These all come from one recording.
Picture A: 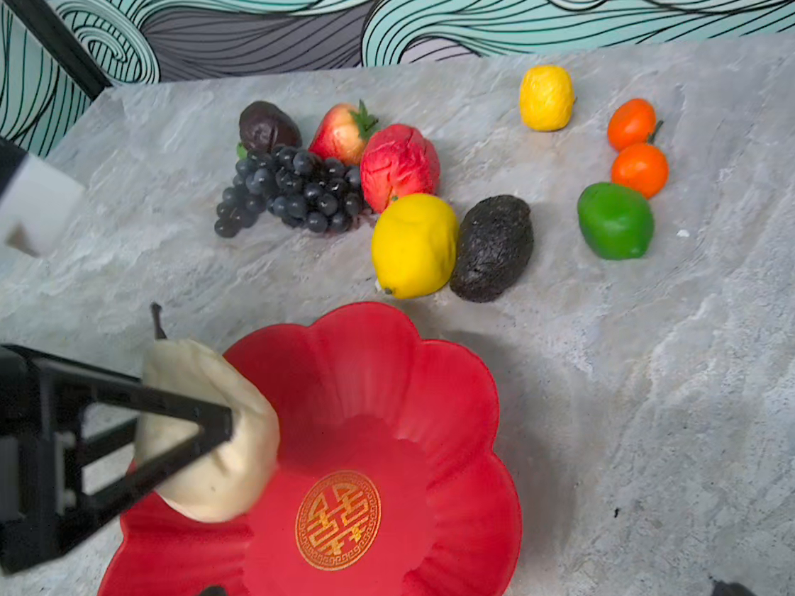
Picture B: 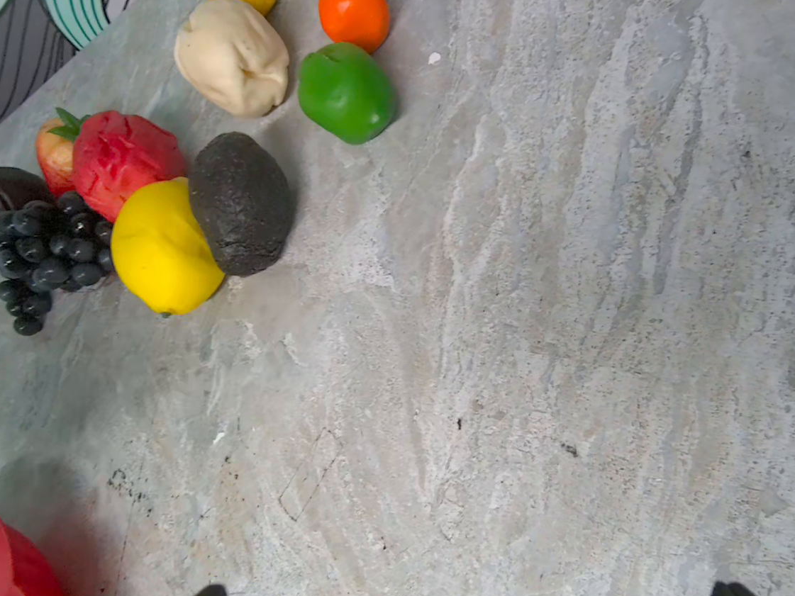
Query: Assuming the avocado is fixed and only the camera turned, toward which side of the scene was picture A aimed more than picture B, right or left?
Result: left
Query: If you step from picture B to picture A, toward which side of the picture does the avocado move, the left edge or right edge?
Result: right edge
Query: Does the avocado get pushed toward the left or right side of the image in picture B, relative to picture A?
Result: left
